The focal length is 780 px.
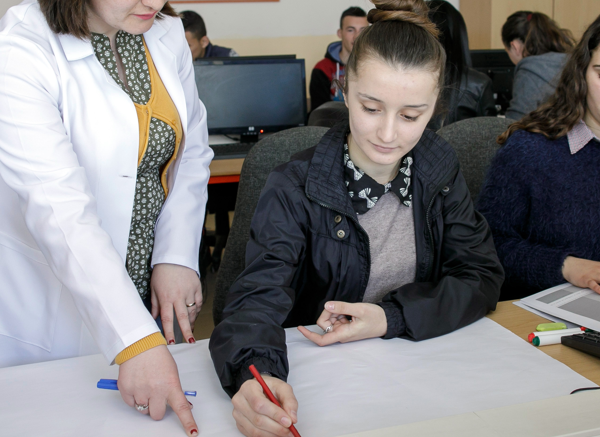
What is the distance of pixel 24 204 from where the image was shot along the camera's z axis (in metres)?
1.13

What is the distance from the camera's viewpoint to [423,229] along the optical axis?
139cm

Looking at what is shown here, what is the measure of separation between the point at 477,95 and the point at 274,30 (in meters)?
2.57

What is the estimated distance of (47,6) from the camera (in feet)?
3.97

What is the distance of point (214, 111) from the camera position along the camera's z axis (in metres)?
3.29

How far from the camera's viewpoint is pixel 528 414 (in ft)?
2.80

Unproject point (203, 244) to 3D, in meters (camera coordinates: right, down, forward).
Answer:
(-0.46, 0.12, 3.77)

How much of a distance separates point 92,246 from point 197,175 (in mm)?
434

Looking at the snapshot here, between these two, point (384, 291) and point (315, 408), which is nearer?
point (315, 408)

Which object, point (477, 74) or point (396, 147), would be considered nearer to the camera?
point (396, 147)

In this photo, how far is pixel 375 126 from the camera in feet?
4.27

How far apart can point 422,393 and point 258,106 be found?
241cm

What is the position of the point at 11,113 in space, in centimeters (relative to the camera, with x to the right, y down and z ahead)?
(-42, -15, 114)

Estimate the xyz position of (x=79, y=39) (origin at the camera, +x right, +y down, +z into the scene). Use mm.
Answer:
(-351, -285, 1251)

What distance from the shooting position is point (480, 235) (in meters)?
1.40

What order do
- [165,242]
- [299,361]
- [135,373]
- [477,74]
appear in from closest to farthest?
[135,373] < [299,361] < [165,242] < [477,74]

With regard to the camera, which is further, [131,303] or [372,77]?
[372,77]

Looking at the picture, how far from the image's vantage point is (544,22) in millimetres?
3623

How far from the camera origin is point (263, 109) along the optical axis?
3.34 metres

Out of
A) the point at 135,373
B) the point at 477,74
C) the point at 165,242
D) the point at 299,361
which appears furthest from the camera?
the point at 477,74

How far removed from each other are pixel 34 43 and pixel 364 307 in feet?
2.13

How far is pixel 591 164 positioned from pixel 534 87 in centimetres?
149

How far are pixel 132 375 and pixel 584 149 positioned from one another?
115 cm
